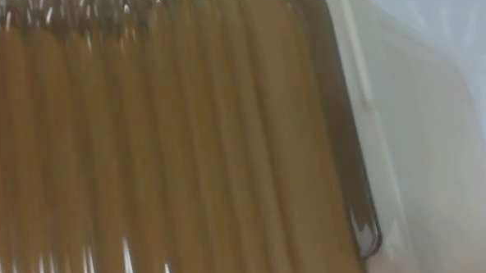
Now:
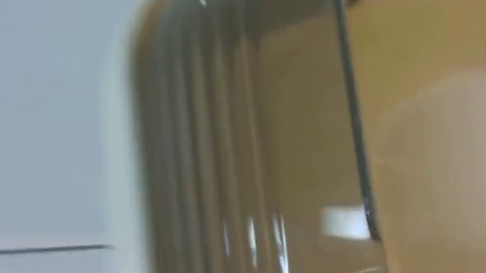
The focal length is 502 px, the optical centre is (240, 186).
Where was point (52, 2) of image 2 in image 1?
out of view
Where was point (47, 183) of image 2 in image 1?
out of view
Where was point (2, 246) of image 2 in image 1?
out of view
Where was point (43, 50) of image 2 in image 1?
out of view
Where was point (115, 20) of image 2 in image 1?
out of view
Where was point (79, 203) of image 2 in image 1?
out of view
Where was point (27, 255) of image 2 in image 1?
out of view
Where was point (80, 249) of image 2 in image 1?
out of view
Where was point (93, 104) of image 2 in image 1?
out of view
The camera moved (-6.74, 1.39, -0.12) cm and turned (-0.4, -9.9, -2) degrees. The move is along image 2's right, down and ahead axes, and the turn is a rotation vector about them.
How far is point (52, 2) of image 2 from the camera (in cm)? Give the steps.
Match in image 1: out of view, so can't triangulate
Depth: about 38.4 cm
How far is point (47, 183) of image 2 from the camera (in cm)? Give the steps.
Match in image 1: out of view, so can't triangulate
Depth: about 38.7 cm
